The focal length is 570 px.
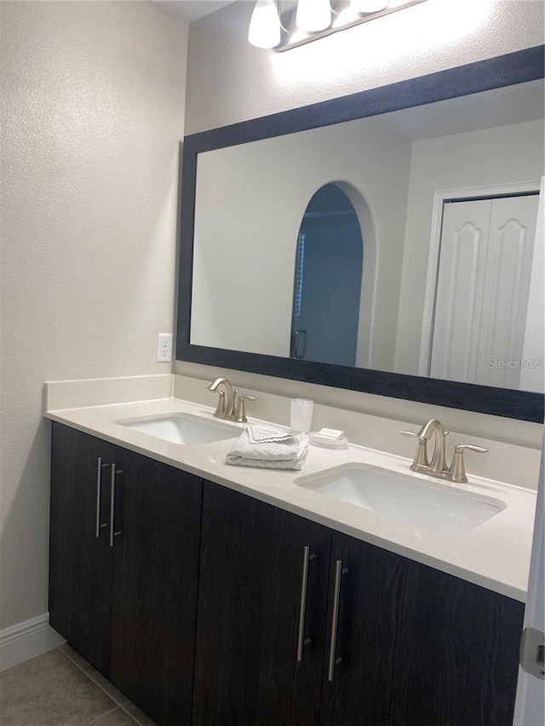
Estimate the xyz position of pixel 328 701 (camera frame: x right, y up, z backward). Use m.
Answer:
(0.12, -0.72, -1.21)

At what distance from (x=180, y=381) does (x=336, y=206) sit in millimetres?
996

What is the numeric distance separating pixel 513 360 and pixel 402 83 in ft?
2.83

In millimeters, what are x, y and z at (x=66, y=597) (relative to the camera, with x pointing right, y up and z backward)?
(-728, -829, -2021)

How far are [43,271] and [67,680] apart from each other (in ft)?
4.64

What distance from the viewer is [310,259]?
1928 millimetres

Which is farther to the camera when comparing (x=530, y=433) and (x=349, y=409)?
(x=349, y=409)

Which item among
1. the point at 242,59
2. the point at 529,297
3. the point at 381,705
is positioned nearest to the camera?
the point at 381,705

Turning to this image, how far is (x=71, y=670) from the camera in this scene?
6.63 ft

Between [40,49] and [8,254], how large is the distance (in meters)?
0.68

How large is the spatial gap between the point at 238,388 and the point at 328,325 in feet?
1.59

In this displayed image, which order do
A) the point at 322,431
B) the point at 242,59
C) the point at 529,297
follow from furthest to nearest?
1. the point at 242,59
2. the point at 322,431
3. the point at 529,297

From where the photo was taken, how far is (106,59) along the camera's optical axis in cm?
205

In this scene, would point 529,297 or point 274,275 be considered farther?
point 274,275

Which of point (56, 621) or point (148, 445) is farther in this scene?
point (56, 621)

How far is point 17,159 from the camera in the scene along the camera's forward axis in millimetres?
1868

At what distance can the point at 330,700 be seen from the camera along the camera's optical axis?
1.20 metres

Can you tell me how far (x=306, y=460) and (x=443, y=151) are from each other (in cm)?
94

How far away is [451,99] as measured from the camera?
5.12 ft

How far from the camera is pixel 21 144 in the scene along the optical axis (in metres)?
1.87

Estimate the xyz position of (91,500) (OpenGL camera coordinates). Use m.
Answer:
(-0.59, -0.45, -1.86)

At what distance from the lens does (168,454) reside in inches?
61.7

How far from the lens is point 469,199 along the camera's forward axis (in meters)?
1.53
